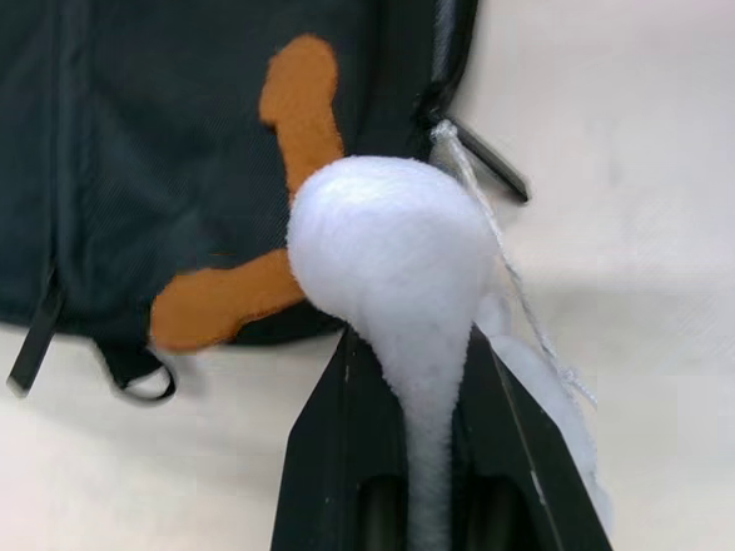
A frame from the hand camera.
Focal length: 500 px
* **distance from camera to the plush charm at pixel (390, 244):** 6.5 centimeters
* **lens-to-pixel (428, 525) distance:** 6.4 centimeters
* **depth to pixel (98, 93):** 15.0 centimeters
* **farther from viewpoint pixel (644, 232) vs pixel (142, 380):** pixel (142, 380)
* **pixel (368, 375) depth (from camera):** 6.7 centimeters
* **pixel (313, 199) camera range:** 7.3 centimeters
* **pixel (402, 234) distance to camera:** 6.5 centimeters
